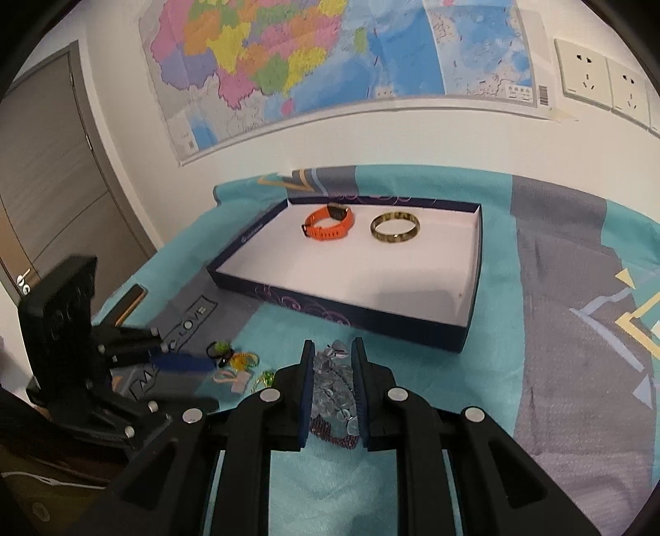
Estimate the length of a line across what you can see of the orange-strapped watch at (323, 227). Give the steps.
Physical span ≈ 6.6 cm
Edges: (308, 236), (351, 211)
Apparent span = √((351 − 308)² + (236 − 211)²) = 50 px
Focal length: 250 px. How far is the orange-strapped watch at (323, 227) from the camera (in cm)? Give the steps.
Distance from the camera = focal length × physical span / apparent span = 250 × 6.6 / 50 = 33.0 cm
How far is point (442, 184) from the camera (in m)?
0.328
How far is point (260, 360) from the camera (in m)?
0.211
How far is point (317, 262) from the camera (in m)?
0.292
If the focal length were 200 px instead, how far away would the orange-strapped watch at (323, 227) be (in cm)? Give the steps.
Distance from the camera = focal length × physical span / apparent span = 200 × 6.6 / 50 = 26.4 cm
